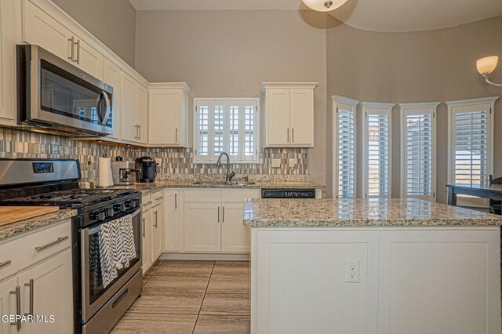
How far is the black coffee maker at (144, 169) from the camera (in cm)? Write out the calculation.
Endpoints: (145, 156), (145, 182)
True size ≈ 34.8 cm
Size in the image = 182 - 156 = 26 px
Focal length ≈ 270 px
Depth = focal length * true size / size in the image = 270 * 34.8 / 26 = 361.4 cm
